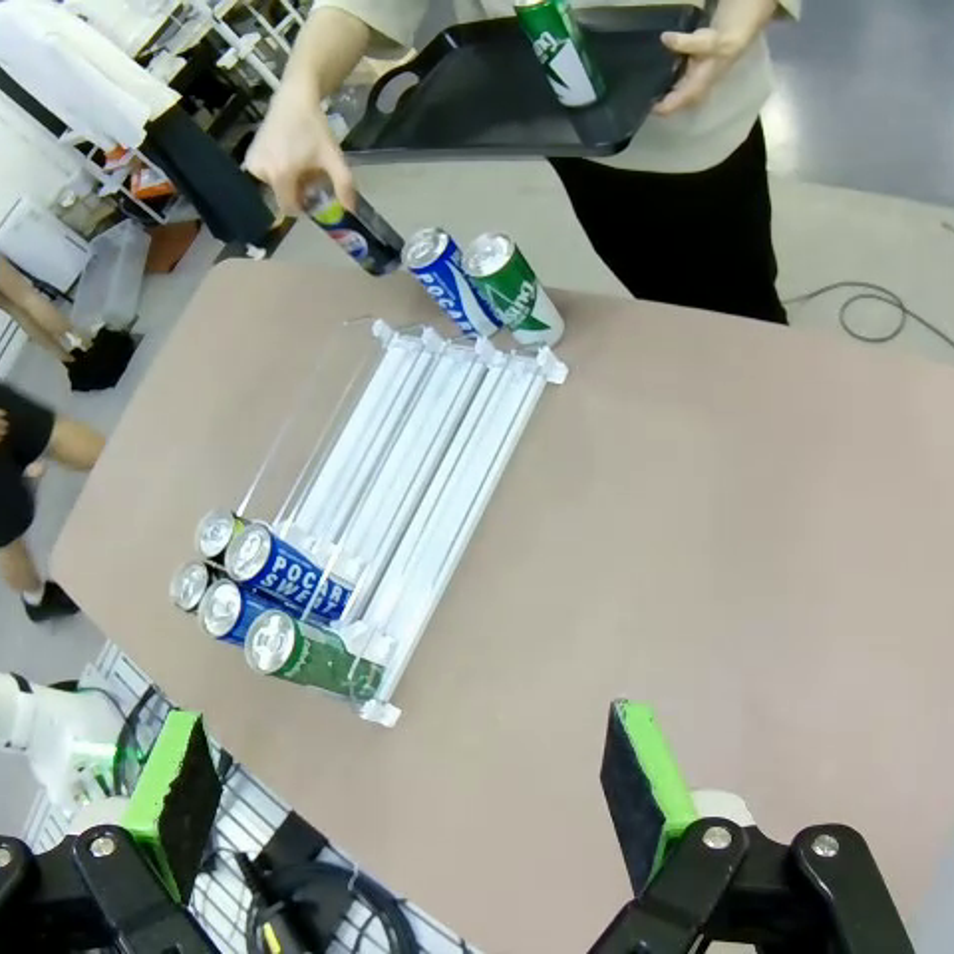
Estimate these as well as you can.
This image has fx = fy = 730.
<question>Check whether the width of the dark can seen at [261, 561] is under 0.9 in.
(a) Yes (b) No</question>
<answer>b</answer>
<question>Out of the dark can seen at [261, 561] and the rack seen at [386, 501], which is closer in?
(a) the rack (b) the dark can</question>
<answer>b</answer>
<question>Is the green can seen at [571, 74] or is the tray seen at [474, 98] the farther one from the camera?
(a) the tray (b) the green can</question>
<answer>a</answer>
